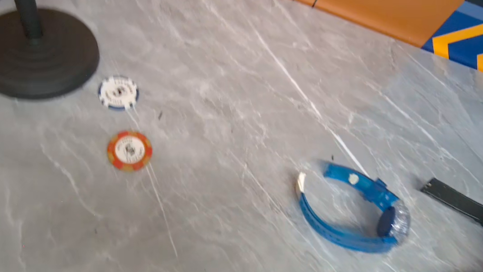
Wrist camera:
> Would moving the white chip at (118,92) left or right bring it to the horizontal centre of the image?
right
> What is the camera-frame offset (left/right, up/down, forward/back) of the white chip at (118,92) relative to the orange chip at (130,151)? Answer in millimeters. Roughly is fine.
21 left, 55 up, 33 forward
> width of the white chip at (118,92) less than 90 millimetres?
yes
